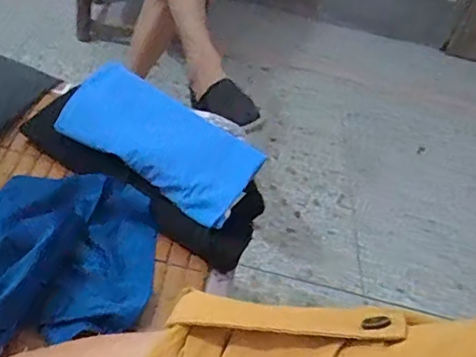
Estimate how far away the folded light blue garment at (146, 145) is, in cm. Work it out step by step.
Opposite edges: (77, 88), (244, 196)
Real span ~ 24.0 cm
Apparent span = sqrt((244 - 77)**2 + (196 - 88)**2) = 199 px
Focal length ~ 550 px
Depth = focal length * real span / apparent span = 550 * 24.0 / 199 = 66.3 cm
